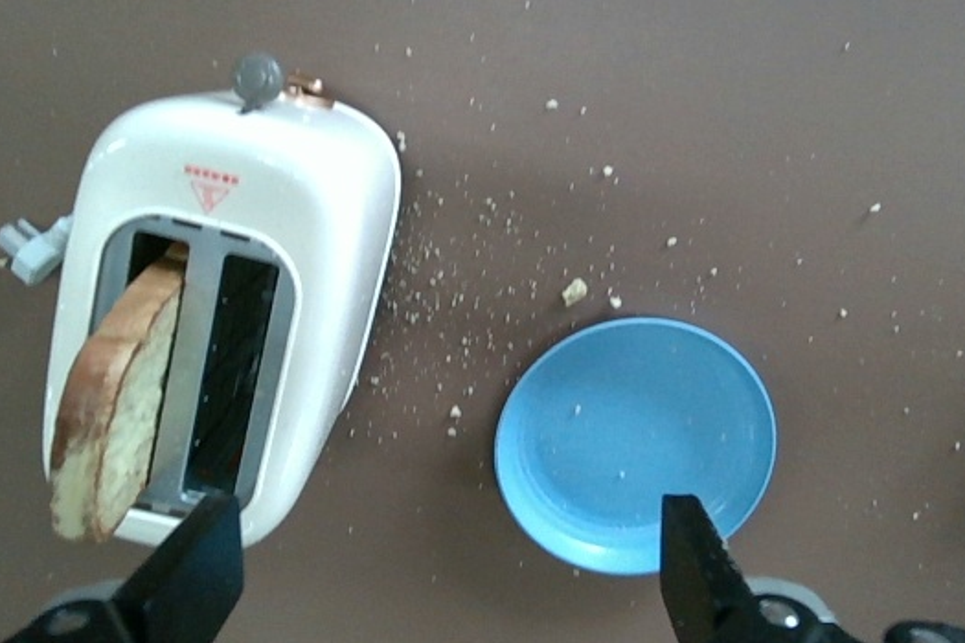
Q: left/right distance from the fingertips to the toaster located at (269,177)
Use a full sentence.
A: Taken left-right from the claw, the toaster located at (269,177) is located 3.5 inches to the left.
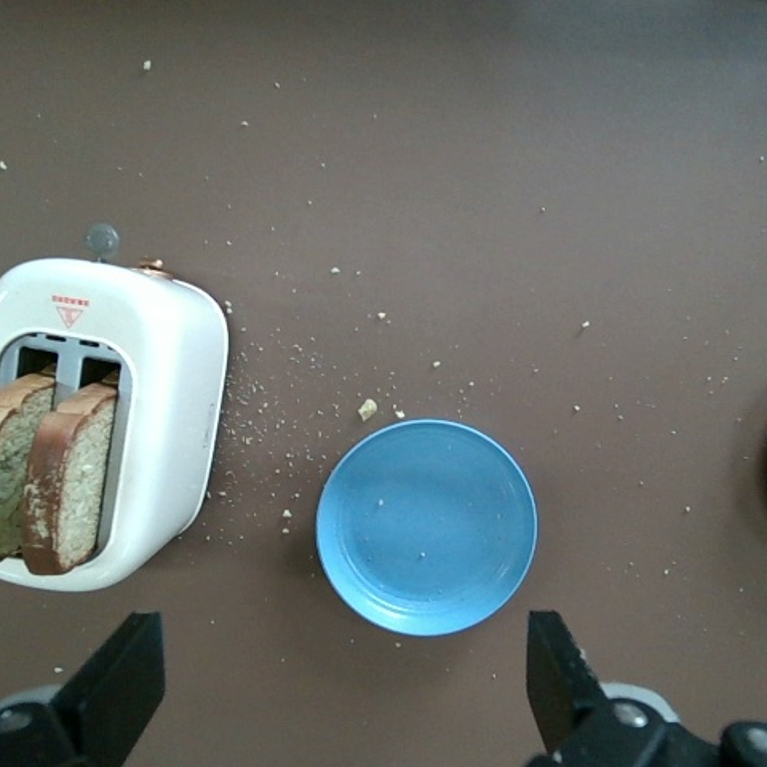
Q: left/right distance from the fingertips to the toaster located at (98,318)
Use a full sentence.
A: Taken left-right from the claw, the toaster located at (98,318) is located 6.9 inches to the left.
